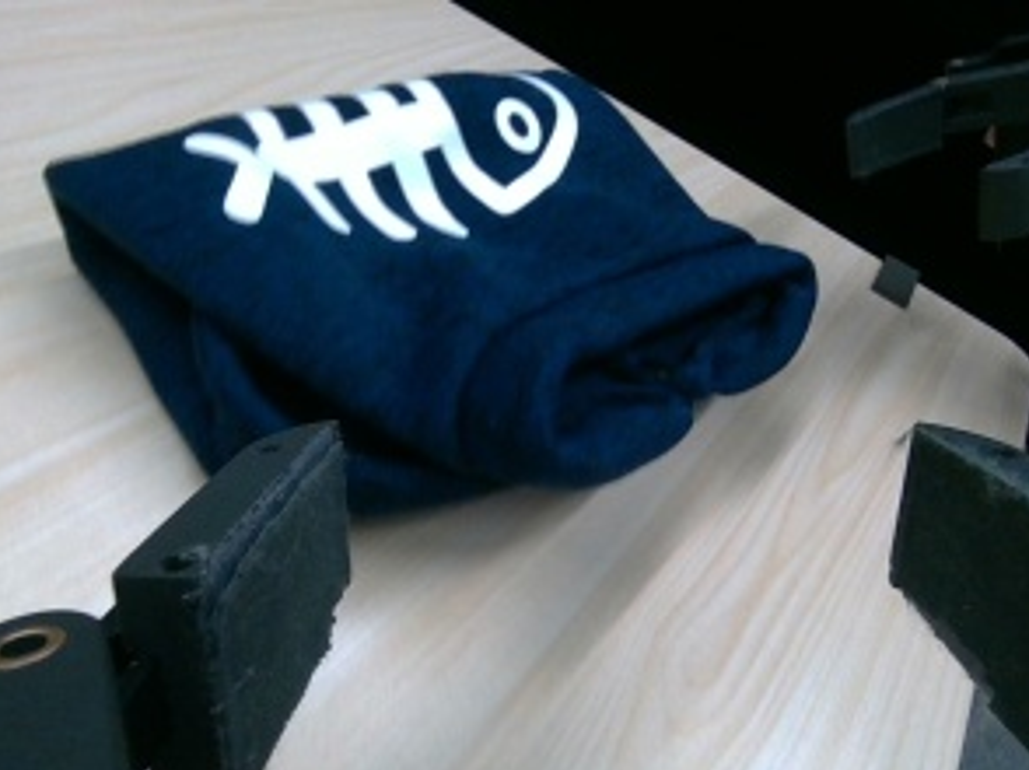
In reality, the garment is 20 centimeters wide.
